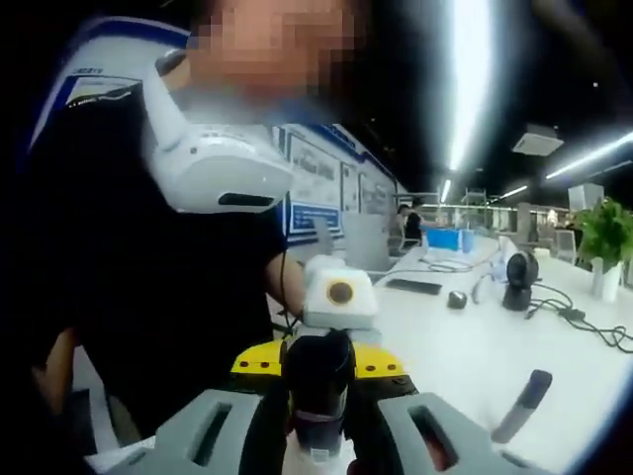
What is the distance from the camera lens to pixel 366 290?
0.671 ft

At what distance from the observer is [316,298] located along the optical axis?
0.201 metres

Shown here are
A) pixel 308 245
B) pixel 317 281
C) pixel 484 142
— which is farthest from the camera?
pixel 484 142

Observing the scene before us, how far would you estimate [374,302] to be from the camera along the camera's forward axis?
206 mm

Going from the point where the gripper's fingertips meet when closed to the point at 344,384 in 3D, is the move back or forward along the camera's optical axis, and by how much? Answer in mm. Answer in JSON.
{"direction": "back", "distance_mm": 45}

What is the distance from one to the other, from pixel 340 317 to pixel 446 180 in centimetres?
573.8

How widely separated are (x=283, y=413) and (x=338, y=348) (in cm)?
4.0

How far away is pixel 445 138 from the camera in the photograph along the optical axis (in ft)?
9.711

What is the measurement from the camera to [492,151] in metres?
2.830

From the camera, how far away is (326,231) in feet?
7.642

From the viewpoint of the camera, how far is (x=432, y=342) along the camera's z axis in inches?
11.23

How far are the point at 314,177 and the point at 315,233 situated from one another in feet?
2.119

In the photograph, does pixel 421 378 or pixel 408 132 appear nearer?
pixel 421 378

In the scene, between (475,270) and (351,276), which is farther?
(475,270)

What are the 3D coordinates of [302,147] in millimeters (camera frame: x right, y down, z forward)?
(-267, -1048, 2105)

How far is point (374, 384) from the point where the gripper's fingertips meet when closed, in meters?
0.062

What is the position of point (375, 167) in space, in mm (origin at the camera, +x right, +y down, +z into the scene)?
(1028, -1613, 4142)

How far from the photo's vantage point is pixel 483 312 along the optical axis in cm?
35.2

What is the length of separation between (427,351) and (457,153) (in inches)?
170.53

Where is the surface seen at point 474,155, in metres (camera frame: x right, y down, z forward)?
(3.073, -1.839, 3.278)

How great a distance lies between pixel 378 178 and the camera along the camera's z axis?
4290 mm

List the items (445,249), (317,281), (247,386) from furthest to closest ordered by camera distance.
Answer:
(445,249) > (317,281) > (247,386)

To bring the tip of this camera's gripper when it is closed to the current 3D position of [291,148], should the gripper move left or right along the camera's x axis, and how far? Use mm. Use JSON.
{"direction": "left", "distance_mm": 370}

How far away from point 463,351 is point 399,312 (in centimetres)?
18.9

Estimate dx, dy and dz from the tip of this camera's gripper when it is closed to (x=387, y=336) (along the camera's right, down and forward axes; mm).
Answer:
(92, 104, 196)

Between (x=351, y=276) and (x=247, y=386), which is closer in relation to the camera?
(x=247, y=386)

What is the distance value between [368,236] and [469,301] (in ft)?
3.350
